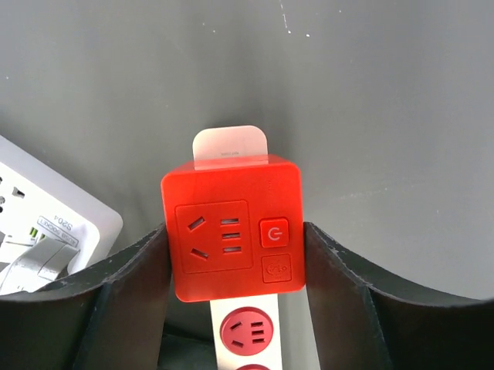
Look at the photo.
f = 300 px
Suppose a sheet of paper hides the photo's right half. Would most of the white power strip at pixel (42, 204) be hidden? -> No
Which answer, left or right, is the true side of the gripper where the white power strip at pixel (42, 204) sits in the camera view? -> Left
